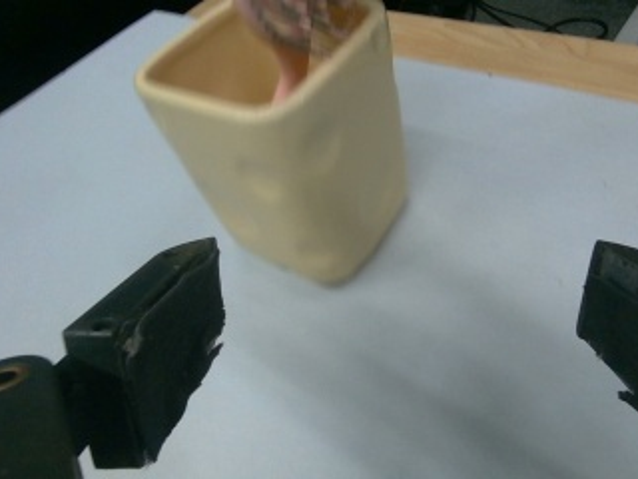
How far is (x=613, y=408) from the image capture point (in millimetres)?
157

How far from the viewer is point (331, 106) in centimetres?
15.1

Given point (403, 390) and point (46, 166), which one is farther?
point (46, 166)

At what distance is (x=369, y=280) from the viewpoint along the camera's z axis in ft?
0.717

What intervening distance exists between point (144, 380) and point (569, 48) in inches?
14.82

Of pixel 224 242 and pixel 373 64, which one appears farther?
pixel 224 242

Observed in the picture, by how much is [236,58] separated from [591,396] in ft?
0.703

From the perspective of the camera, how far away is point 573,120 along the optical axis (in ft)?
0.813

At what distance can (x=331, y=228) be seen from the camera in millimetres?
183

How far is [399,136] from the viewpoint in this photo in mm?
201

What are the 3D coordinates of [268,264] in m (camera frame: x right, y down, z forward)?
(-0.027, 0.014, 0.242)

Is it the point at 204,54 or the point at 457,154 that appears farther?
the point at 457,154

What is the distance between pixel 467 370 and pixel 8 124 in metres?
0.444

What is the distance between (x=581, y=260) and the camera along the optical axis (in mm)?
195

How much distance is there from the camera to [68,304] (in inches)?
10.27

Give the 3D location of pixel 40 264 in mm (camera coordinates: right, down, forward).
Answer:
(-176, 16, 289)

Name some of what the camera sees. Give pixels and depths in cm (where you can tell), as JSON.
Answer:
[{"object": "cup", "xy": [296, 168], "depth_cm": 15.5}, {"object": "pink utensil", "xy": [298, 22]}]

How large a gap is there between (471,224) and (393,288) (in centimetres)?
5.5
